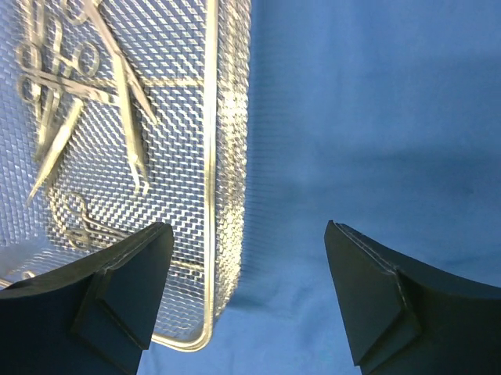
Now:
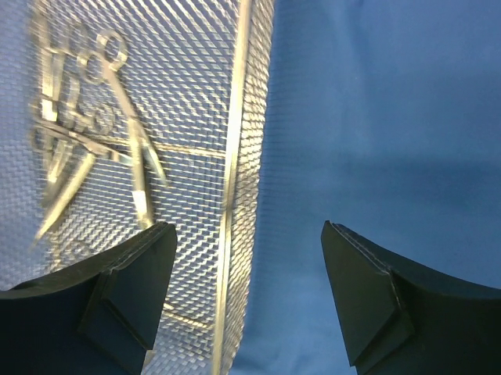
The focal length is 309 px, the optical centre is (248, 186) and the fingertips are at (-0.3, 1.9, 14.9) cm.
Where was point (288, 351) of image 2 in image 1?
[287, 285]
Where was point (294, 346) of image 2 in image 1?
[293, 279]
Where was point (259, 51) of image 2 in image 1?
out of view
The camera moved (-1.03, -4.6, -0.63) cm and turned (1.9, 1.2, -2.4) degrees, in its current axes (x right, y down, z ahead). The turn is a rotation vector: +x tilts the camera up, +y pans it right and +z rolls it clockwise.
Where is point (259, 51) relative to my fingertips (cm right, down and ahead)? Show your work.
Same point in image 1: out of view, so can't triangulate
Estimated depth ≈ 20.0 cm
Right of the camera = (x - centre x) · depth / focal length = (259 - 248) · 20.0 / 309 = 0.7 cm
Down from the camera = (y - centre y) · depth / focal length = (51 - 186) · 20.0 / 309 = -8.7 cm
Offset = (right, down, depth) - fingertips = (0.7, -8.7, 20.0) - (-0.3, 1.9, 14.9) = (1.0, -10.6, 5.1) cm
Between the fingers? no
